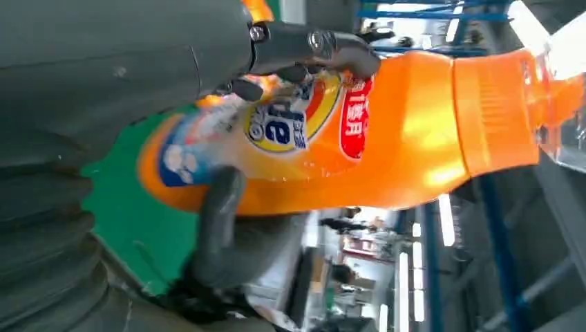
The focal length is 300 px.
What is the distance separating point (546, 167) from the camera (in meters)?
1.999

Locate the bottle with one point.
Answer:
[387,131]
